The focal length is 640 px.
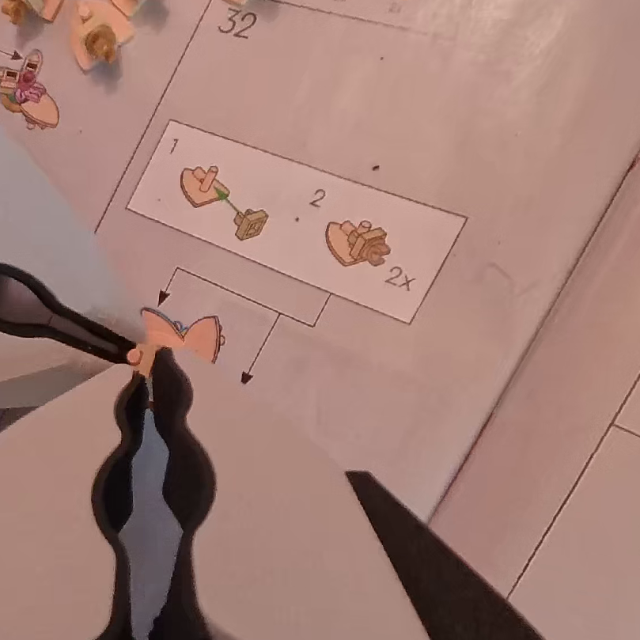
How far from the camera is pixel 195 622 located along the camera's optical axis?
66 mm

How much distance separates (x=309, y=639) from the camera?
0.067 metres

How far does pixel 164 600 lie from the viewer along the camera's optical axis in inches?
5.24

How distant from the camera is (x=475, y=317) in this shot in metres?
0.144

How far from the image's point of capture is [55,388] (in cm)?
12.9

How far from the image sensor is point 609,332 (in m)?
0.139

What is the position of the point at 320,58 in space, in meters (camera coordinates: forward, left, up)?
(0.163, 0.003, 0.058)

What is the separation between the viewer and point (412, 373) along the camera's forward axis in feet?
0.465

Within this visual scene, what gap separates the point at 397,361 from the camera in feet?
0.469

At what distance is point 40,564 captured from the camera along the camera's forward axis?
0.226ft
